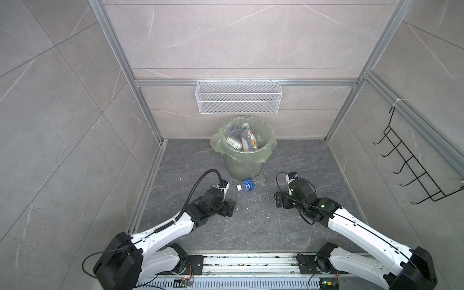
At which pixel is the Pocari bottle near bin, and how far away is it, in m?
(248, 184), 0.938 m
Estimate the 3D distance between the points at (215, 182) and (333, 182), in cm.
68.5
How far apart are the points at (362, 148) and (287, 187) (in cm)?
45.5
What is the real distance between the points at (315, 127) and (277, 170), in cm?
42.2
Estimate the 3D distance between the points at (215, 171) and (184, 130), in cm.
62.0
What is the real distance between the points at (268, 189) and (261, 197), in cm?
6.4
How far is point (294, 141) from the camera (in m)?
1.223
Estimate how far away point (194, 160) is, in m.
1.123
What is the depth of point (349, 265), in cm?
56.9
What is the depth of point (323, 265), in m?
0.657
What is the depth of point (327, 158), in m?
1.137
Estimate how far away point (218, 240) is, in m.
0.821
